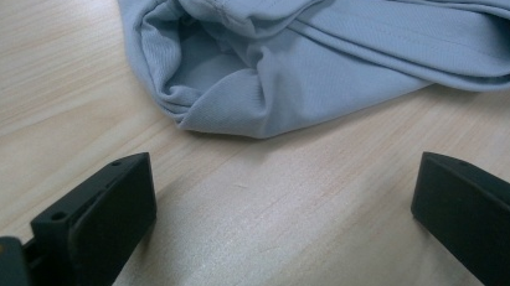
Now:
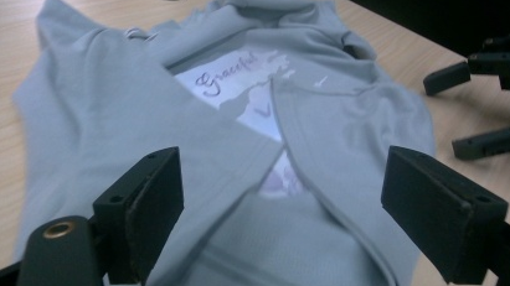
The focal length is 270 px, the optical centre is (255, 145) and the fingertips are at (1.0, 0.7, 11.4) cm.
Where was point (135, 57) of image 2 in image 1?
out of view
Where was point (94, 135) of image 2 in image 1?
out of view
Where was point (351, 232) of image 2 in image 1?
[465, 4]
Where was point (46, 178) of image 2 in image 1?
[139, 1]
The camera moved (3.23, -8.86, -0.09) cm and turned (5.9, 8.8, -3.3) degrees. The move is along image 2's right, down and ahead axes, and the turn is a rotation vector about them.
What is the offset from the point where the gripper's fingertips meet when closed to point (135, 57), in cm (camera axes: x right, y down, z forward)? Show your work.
Same point in image 1: out of view, so can't triangulate
Depth ≈ 22.0 cm
Right of the camera = (x - centre x) × depth / focal length = (135 - 255) × 22.0 / 270 = -9.8 cm
Down from the camera = (y - centre y) × depth / focal length = (57 - 145) × 22.0 / 270 = -7.2 cm
Offset = (right, down, depth) - fingertips = (-9.8, -7.2, 22.0) - (1.0, 0.7, 11.4) = (-10.8, -7.9, 10.6) cm
Would the fingertips close on that exact spot? no
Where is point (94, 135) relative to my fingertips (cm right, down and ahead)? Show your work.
Same point in image 1: out of view, so can't triangulate
Depth ≈ 17.1 cm
Right of the camera = (x - centre x) × depth / focal length = (94 - 255) × 17.1 / 270 = -10.2 cm
Down from the camera = (y - centre y) × depth / focal length = (135 - 145) × 17.1 / 270 = -0.6 cm
Offset = (right, down, depth) - fingertips = (-10.2, -0.6, 17.1) - (1.0, 0.7, 11.4) = (-11.2, -1.3, 5.7) cm
Would the fingertips close on that exact spot? no
